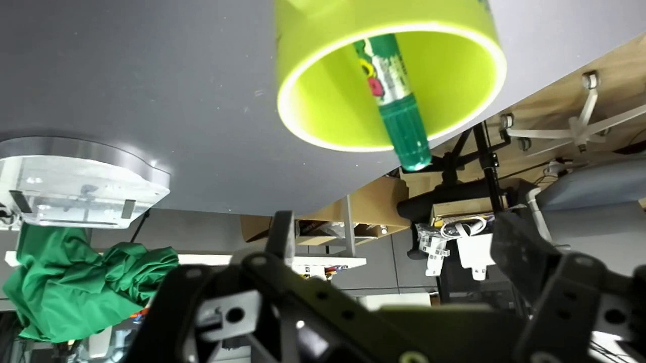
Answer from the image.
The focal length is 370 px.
depth to the spot at (14,328)	224cm.
the spot at (56,122) rearward offset from the spot at (258,64)	6cm.
estimated depth of the spot at (203,141)	37cm.
the spot at (378,141) observed depth	18cm.
the spot at (378,141) / the spot at (258,64) distance	12cm.
